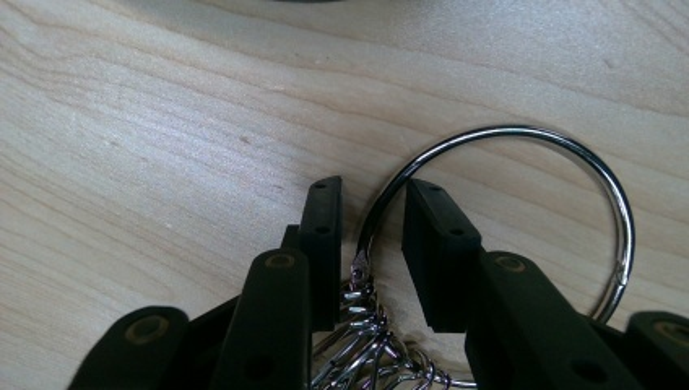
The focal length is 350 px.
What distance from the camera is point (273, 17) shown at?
0.094 meters

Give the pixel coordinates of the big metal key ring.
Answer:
(569, 153)

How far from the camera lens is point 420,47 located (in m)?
0.095

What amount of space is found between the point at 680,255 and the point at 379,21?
0.117m

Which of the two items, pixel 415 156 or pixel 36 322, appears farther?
pixel 36 322

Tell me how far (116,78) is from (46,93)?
0.86 inches

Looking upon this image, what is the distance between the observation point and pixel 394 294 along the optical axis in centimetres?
11.7

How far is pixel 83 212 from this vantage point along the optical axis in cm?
11.3

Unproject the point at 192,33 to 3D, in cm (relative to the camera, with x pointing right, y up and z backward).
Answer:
(-4.1, 4.4, -9.6)

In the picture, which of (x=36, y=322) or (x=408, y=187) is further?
(x=36, y=322)

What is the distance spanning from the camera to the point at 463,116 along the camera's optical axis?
0.327 feet

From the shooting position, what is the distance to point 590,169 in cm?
10.3

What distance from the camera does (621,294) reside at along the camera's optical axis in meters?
0.112

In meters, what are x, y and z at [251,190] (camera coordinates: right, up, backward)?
(-0.028, 0.001, -0.109)

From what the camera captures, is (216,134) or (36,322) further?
(36,322)

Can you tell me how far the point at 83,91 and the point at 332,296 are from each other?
0.093 m

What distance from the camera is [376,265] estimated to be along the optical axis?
0.376ft

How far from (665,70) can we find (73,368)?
21.6cm
